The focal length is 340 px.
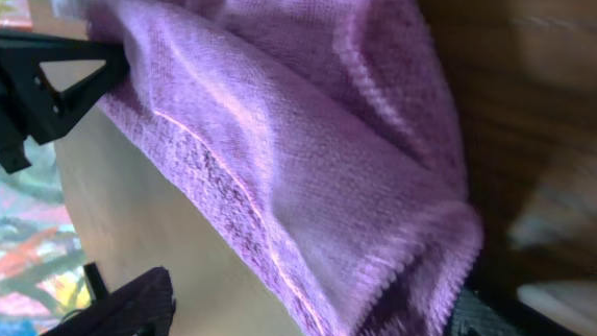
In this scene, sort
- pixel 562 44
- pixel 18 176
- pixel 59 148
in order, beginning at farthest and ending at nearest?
pixel 18 176, pixel 59 148, pixel 562 44

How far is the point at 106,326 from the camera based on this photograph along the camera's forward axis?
6.8 cm

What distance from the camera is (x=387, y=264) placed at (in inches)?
3.03

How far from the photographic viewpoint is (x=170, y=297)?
9.5 centimetres

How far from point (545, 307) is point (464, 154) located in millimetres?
39

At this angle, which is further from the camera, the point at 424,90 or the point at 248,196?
the point at 248,196

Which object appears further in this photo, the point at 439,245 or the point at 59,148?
the point at 59,148

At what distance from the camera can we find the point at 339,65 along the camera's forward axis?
100 millimetres

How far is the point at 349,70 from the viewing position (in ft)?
0.315

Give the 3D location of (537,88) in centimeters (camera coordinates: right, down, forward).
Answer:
(5.0, -1.7, 7.0)

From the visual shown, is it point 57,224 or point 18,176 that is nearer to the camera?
point 18,176

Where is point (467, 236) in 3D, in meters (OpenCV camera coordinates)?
(0.039, 0.016, 0.078)

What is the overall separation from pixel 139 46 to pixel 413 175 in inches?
6.81

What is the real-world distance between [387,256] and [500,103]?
4.3 centimetres

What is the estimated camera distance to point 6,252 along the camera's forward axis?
1.091 m

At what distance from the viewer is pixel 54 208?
113.6 centimetres

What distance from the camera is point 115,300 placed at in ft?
0.246

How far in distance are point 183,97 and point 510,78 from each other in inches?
5.52

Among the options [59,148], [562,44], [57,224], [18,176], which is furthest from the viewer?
[57,224]

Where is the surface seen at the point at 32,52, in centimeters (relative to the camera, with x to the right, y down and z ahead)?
(-15.9, -6.9, 20.3)

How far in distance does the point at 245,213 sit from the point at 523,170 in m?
0.112

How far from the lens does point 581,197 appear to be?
68 millimetres

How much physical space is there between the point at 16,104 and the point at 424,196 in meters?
0.243
